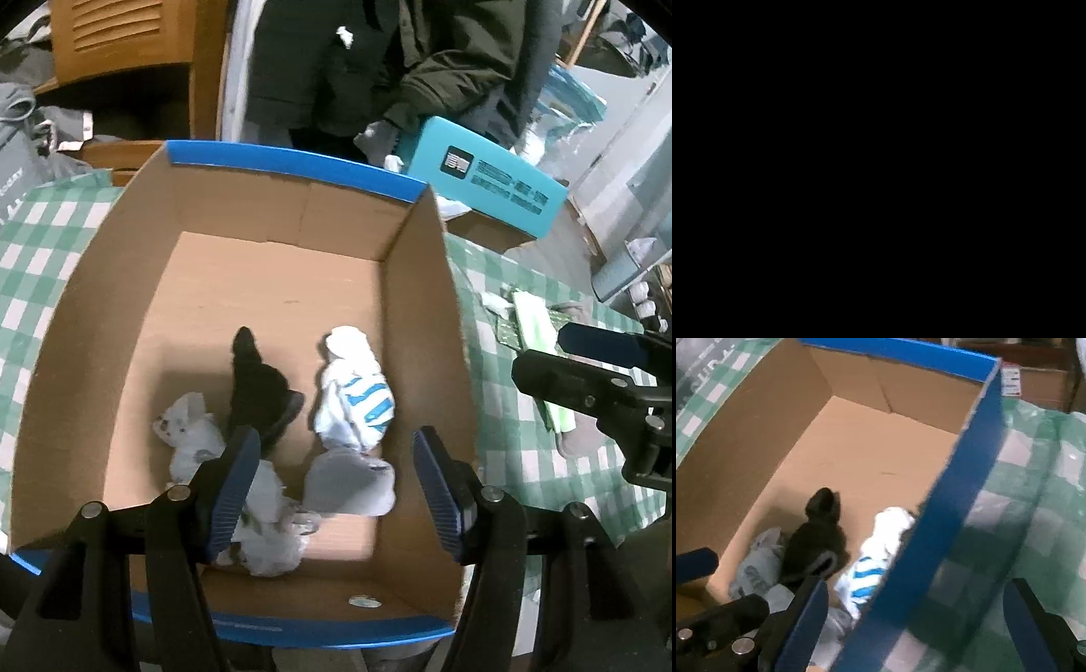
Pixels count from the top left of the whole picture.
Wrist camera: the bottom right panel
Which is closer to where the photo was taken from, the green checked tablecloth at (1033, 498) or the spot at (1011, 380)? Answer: green checked tablecloth at (1033, 498)
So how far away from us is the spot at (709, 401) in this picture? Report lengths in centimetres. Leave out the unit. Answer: 47.4
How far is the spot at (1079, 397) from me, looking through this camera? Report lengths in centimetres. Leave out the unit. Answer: 50.2
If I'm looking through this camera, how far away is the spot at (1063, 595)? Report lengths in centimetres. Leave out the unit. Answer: 21.6
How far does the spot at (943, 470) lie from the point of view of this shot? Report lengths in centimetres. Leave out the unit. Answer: 16.8
